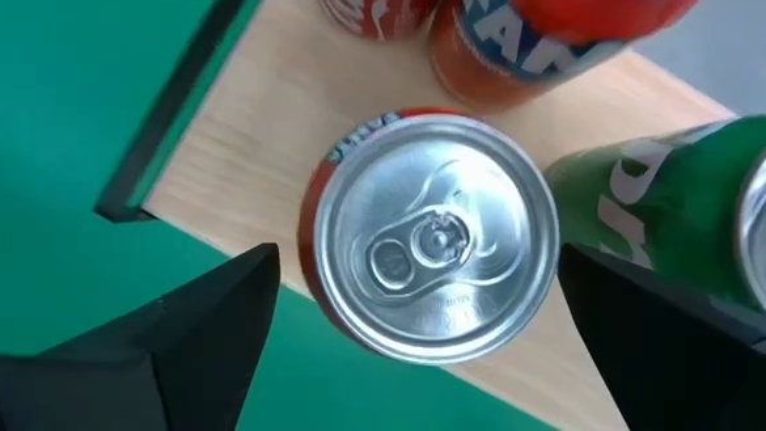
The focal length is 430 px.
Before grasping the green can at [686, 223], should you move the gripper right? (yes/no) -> Yes.
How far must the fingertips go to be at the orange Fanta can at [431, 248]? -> 13 mm.
